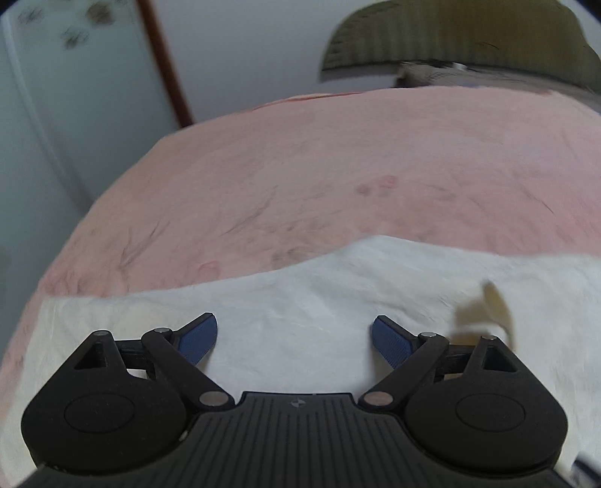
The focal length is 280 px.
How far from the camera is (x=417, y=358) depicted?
8.0 centimetres

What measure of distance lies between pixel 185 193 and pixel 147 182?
0.121m

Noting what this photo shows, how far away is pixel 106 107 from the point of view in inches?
28.49

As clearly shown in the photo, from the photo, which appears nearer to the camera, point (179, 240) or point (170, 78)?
point (179, 240)

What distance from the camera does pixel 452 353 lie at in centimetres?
8.5

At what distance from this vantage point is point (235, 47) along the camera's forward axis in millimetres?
1031

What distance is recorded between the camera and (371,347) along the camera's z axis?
0.444ft

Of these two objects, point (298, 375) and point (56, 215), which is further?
point (56, 215)

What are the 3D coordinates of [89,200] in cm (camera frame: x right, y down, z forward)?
(-62.8, -15.2, 66.9)

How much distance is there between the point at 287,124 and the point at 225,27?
103.6 cm

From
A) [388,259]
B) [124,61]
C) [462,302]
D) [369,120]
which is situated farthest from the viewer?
[124,61]

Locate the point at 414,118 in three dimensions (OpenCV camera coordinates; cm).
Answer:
(17.4, -19.7, 35.8)

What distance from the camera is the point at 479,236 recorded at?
0.182 metres

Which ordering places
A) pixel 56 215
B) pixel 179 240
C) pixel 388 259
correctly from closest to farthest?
pixel 388 259 < pixel 179 240 < pixel 56 215

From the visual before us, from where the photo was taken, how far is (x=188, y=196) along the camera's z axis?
0.318 metres

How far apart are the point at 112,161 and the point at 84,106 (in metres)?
0.233

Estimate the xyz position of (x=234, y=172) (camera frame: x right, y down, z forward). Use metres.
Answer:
(-0.078, -0.097, 0.334)

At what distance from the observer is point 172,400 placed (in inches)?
2.24

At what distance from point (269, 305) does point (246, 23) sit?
4.372 feet

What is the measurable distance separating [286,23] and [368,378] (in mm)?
1343

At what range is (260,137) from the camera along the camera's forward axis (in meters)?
0.401

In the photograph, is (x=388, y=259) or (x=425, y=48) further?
(x=425, y=48)

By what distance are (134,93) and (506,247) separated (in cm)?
125.7
